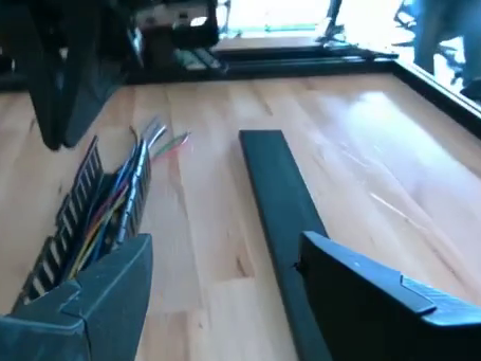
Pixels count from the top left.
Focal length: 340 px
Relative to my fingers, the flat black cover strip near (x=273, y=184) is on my right.
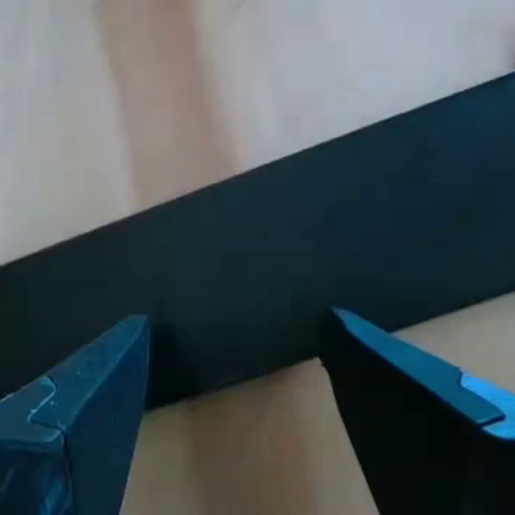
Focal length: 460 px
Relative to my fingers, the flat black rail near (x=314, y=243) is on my right.
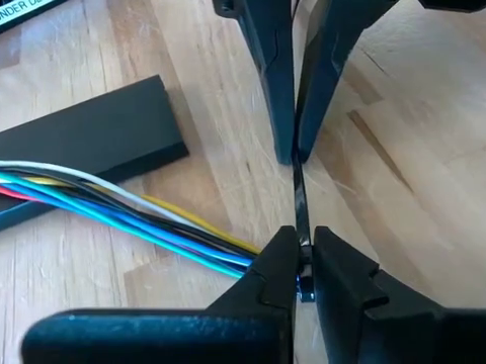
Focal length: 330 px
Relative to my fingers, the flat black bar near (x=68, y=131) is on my left.
